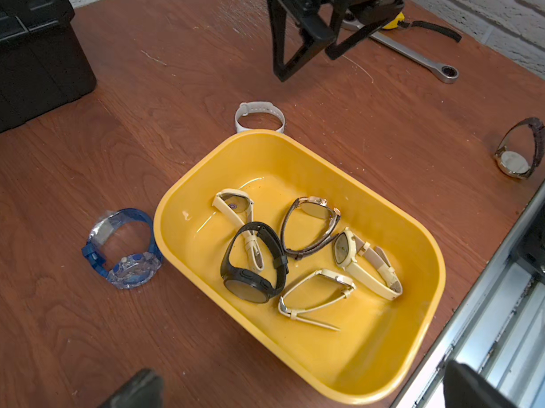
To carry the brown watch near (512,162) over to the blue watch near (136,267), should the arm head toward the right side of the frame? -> no
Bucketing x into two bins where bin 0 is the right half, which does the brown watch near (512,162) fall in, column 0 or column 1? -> column 0
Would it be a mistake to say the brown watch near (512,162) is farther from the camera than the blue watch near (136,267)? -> no
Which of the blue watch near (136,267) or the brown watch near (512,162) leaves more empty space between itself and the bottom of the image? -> the brown watch
